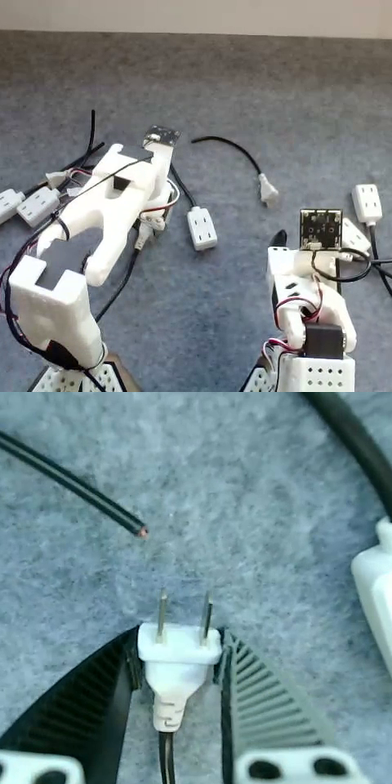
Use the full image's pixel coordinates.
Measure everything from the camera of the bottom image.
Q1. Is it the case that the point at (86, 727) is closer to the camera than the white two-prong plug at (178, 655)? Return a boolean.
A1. True

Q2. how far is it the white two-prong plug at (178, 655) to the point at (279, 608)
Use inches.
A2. Approximately 1.3 in

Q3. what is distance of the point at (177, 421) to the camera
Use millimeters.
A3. Approximately 94 mm

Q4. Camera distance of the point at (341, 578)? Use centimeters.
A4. Approximately 11.5 cm

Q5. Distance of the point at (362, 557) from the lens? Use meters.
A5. Approximately 0.111 m

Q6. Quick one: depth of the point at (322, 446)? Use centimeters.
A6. Approximately 9.7 cm

